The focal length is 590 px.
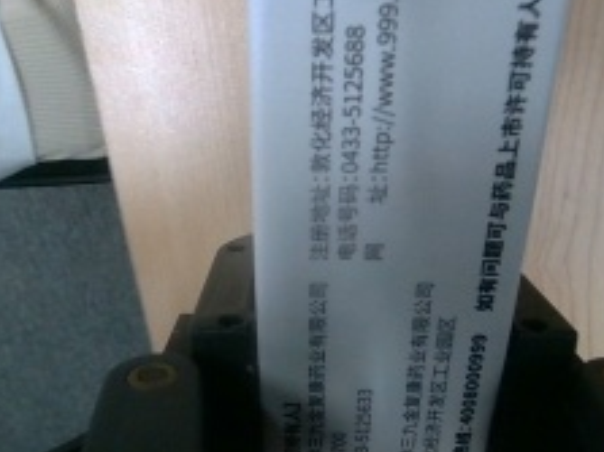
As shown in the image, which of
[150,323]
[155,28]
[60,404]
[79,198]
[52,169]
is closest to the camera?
[155,28]

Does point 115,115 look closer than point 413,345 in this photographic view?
No

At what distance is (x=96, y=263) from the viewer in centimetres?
93.1

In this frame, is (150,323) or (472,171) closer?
(472,171)

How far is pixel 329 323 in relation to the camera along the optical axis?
0.229ft

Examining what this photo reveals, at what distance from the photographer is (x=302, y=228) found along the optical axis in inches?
2.56

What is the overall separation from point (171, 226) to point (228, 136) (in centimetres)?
4.7

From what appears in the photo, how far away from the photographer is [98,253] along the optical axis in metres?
0.923

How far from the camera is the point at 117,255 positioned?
3.031ft

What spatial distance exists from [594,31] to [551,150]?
4.6cm

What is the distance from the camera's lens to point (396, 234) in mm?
65

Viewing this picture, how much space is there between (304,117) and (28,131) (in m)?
0.283

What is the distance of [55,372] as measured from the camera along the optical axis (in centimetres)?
101.8

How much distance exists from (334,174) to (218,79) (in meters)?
0.178

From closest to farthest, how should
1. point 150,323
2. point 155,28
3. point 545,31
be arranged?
point 545,31 < point 155,28 < point 150,323

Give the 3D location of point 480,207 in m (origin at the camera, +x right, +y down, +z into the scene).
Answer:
(0.019, -0.002, 0.064)

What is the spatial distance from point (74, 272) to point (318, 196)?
0.950 m

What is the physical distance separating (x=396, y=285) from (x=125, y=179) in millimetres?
198

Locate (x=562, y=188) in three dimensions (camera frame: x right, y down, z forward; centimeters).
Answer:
(10.7, -1.5, 24.5)

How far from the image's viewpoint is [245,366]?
3.00 inches

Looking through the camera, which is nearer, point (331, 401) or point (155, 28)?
point (331, 401)

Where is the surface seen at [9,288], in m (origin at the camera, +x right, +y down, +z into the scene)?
(-0.478, 0.102, 0.950)

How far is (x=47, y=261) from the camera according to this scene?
3.052 ft
